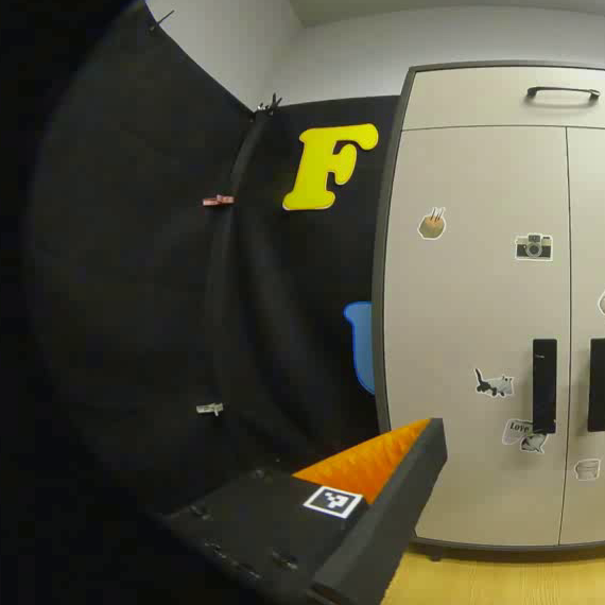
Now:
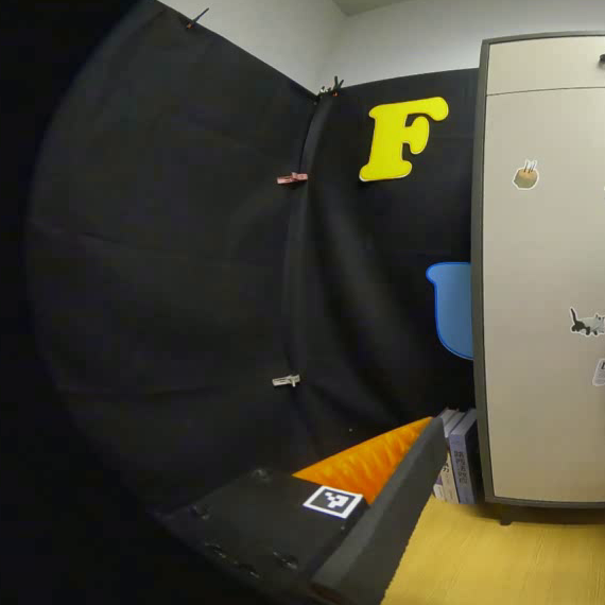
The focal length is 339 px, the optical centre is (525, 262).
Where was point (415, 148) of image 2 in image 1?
[340, 178]
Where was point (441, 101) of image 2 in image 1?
[371, 128]
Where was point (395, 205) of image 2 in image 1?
[316, 237]
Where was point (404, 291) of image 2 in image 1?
[323, 328]
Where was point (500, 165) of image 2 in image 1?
[406, 210]
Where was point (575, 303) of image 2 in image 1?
[480, 363]
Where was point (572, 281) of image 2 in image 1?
[477, 340]
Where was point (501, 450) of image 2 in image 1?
hidden
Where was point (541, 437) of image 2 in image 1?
[454, 491]
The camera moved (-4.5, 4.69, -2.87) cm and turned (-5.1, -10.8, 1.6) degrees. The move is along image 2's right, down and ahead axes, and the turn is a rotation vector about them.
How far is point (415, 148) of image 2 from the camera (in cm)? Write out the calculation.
In image 1: (340, 178)
Lens distortion: too large to triangulate
Estimated depth ≈ 94.2 cm
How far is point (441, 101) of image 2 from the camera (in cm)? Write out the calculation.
In image 1: (371, 128)
Lens distortion: too large to triangulate
Estimated depth ≈ 96.0 cm
